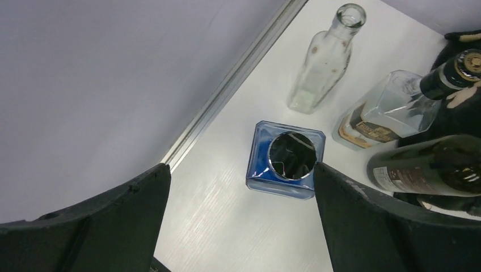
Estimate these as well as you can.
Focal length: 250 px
Sideways move to line up with the wine bottle located at x=431, y=167, please. right: 230 millimetres
Report the depth value at the wine bottle located at x=431, y=167. roughly 294 millimetres
